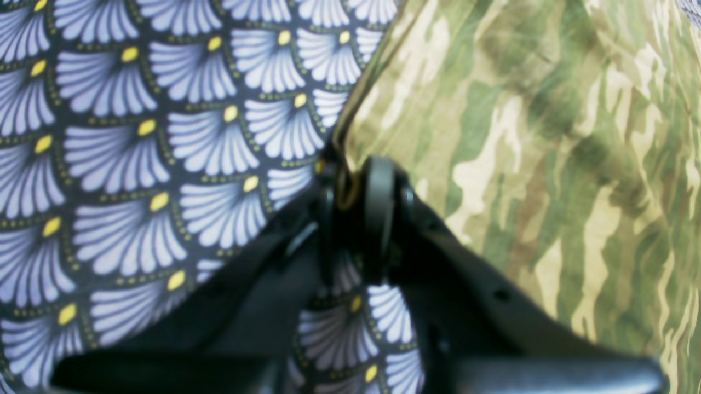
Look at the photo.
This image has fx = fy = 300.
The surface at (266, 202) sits 11 cm from the camera.
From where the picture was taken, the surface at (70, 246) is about 9 cm away.
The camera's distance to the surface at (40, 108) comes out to 9 cm.
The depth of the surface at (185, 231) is 10 cm.
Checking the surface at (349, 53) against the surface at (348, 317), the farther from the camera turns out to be the surface at (349, 53).
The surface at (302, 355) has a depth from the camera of 10 cm.
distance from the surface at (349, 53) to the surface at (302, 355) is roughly 12 cm
